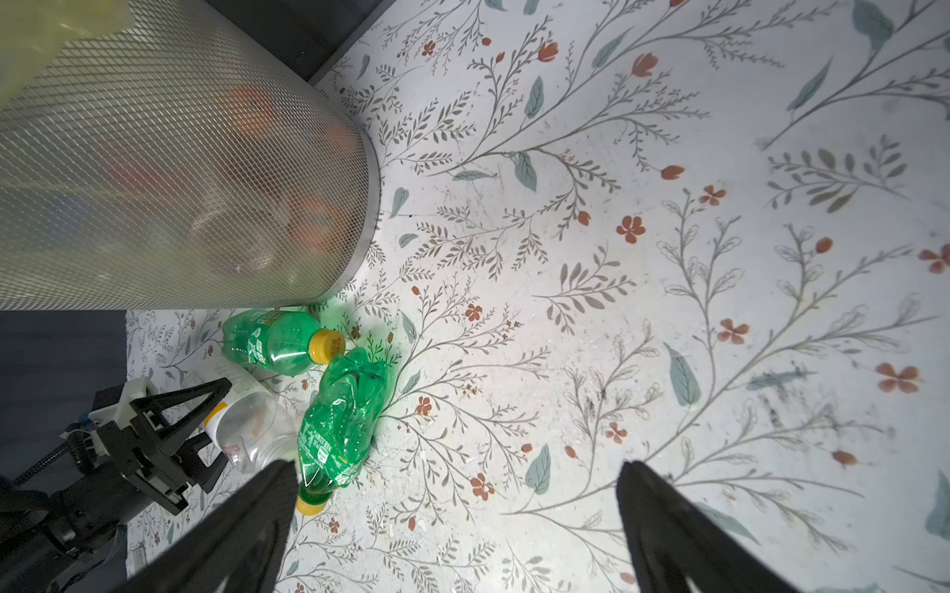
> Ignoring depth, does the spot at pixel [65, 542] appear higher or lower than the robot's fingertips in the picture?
lower
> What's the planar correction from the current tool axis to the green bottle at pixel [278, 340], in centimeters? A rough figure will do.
left: 17, down: 10
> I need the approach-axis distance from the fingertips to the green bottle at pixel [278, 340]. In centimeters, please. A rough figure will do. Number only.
20
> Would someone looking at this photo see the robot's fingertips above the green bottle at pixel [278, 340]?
no
